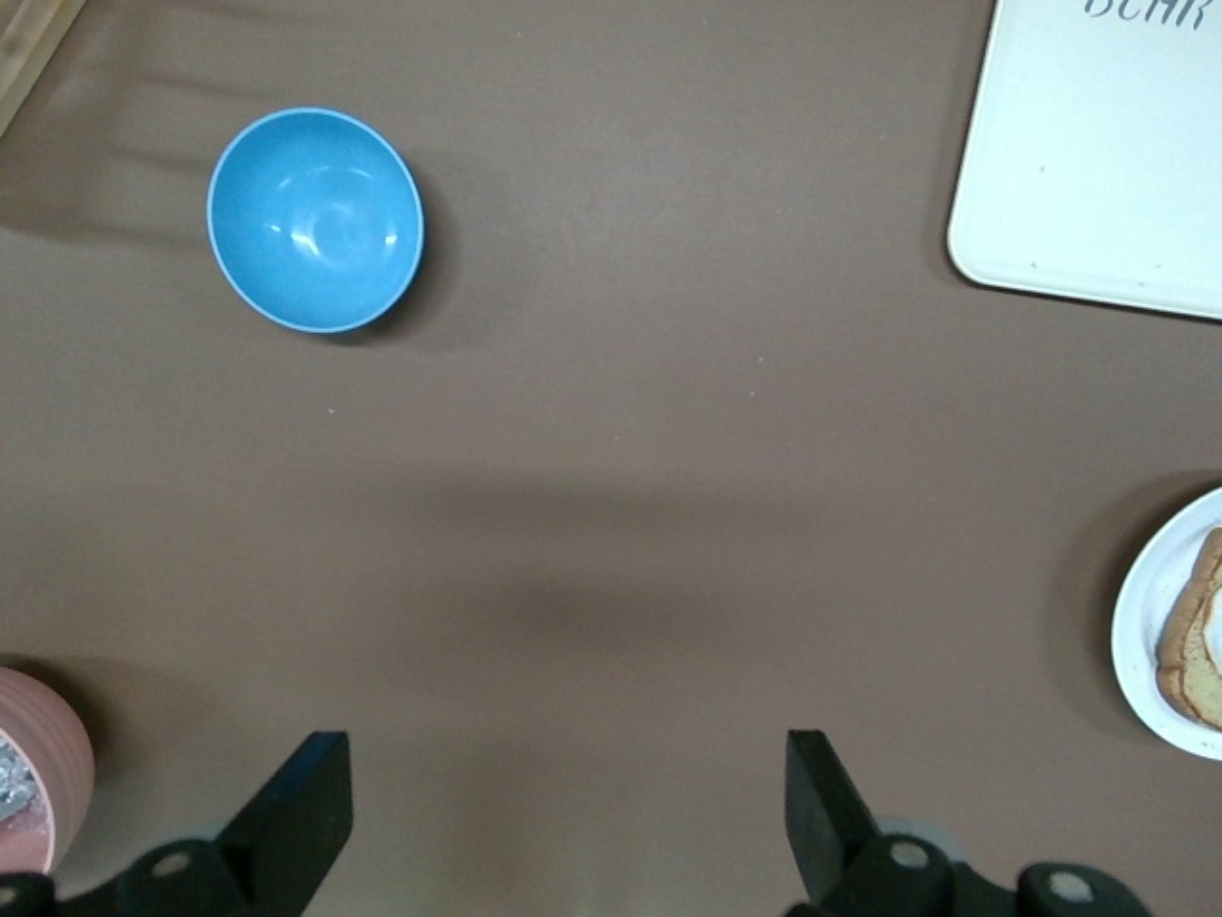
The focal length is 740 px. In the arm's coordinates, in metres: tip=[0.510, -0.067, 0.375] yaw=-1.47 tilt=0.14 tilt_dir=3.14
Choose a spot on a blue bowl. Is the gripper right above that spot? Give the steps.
Blue bowl: pixel (316, 218)
Where the gripper would land: (609, 437)
Gap right in the image ≈ -0.195 m
Gap up in the image ≈ 0.154 m
Image right, in the arm's axes = (cos(yaw), sin(yaw)) = (cos(-1.47), sin(-1.47)) = (0.101, -0.995)
Image up, in the arm's axes = (-sin(yaw), cos(yaw)) = (0.995, 0.101)
Move = gap right × image right + gap up × image up = -0.195 × (0.101, -0.995) + 0.154 × (0.995, 0.101) = (0.134, 0.210) m
Target = tip + move = (0.510, -0.067) + (0.134, 0.210) = (0.644, 0.143) m
Length of the move = √(0.134² + 0.210²) = 0.249 m
Lined up (within 0.02 m)? 0.249 ≥ 0.02, so no
